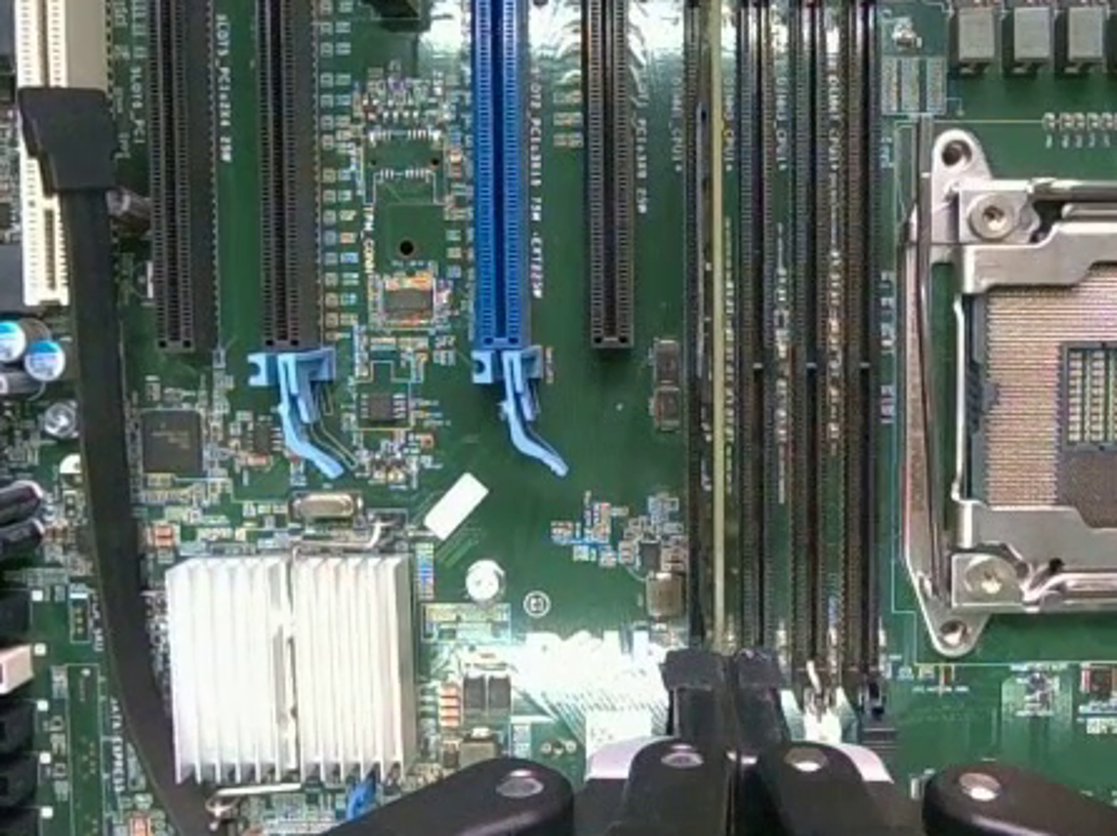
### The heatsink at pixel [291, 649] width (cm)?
around 4 cm

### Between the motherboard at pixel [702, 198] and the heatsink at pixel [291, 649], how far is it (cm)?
around 12 cm

